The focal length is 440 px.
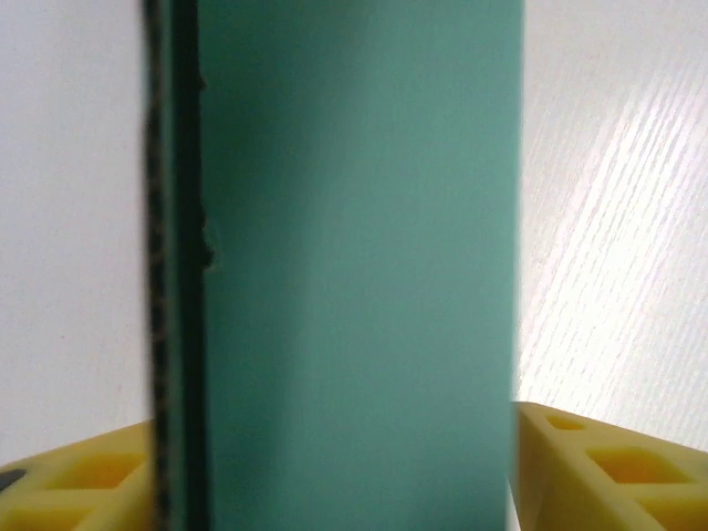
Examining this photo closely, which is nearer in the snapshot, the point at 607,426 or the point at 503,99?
the point at 607,426

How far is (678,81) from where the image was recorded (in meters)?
0.151

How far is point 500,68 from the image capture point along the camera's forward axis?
0.152 m

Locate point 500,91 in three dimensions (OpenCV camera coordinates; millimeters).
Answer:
(53, -62, 152)

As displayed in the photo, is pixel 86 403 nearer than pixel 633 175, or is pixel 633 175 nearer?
pixel 633 175

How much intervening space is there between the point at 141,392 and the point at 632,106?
218mm

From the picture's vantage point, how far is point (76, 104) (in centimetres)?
16.4

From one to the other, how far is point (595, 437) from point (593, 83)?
0.429 feet

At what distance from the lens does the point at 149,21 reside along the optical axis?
6.21 inches

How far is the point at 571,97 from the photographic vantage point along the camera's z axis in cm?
15.4

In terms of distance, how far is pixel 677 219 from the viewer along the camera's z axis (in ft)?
0.516

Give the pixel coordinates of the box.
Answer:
(354, 266)

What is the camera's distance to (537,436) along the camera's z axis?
0.078 m

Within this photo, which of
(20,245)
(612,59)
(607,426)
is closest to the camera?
(607,426)

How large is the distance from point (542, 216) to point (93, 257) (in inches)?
6.88

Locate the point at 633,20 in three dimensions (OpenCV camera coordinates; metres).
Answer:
(0.098, -0.085, 0.149)

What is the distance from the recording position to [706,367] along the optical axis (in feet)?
0.539

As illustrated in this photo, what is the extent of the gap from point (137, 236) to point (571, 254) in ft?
0.547
